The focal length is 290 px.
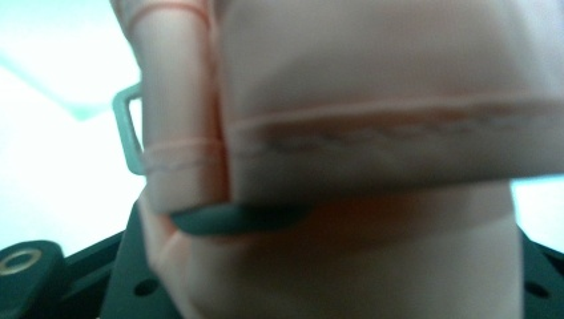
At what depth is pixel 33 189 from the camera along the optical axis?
0.286 m

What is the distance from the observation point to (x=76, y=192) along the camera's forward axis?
0.939 ft

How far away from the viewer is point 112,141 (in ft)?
1.001

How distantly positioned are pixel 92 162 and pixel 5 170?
85 mm

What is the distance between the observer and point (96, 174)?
29.3 centimetres

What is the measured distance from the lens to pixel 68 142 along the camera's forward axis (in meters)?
0.303

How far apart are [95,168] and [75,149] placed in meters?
0.033

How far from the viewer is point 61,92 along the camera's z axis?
322 mm

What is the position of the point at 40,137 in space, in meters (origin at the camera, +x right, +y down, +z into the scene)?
(-0.257, -0.024, 0.305)

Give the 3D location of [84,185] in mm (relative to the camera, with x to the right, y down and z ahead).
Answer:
(-199, 26, 289)

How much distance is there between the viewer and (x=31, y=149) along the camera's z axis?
0.985ft

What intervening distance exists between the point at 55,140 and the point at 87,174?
0.057 metres

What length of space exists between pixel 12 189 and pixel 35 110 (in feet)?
0.289

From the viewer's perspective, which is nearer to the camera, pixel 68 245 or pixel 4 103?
pixel 68 245

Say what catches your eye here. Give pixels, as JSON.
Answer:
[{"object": "glove", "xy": [373, 133]}]

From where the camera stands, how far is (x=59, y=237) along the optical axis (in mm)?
271
